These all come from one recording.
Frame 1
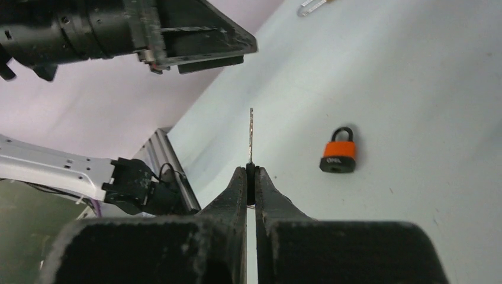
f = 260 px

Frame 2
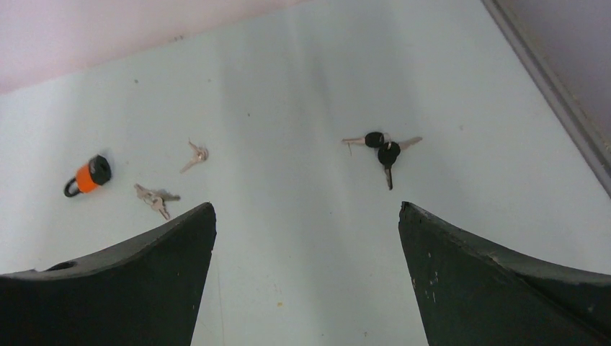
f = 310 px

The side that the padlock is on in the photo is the left.
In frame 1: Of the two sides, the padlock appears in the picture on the right.
